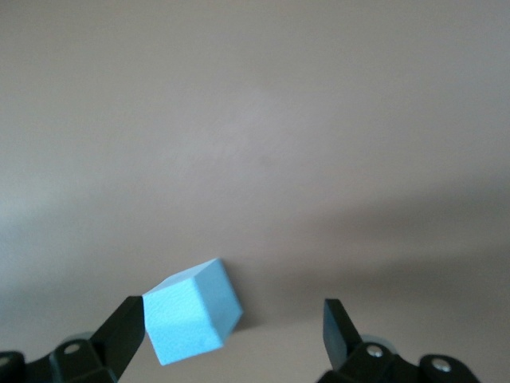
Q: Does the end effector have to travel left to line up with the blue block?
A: yes
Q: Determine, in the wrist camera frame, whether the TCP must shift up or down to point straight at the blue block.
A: down
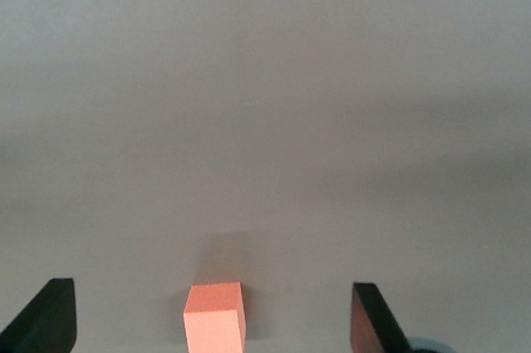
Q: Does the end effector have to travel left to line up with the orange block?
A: yes
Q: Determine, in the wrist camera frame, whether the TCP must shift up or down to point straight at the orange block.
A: down
